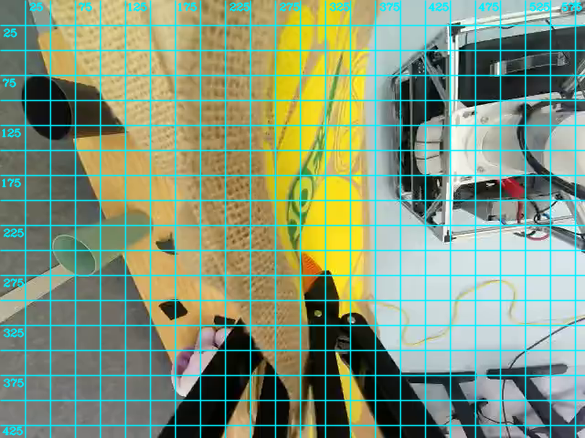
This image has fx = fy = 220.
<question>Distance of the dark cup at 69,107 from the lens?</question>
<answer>32.3 cm</answer>
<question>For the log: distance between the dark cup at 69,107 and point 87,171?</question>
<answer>24.2 cm</answer>
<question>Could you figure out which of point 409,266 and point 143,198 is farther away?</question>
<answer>Point 409,266</answer>
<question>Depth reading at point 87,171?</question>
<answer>50.6 cm</answer>
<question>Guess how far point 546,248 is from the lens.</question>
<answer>118.3 cm</answer>
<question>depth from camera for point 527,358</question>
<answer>150.1 cm</answer>
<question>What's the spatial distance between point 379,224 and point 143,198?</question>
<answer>106.7 cm</answer>
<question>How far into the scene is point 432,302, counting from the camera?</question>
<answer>137.8 cm</answer>
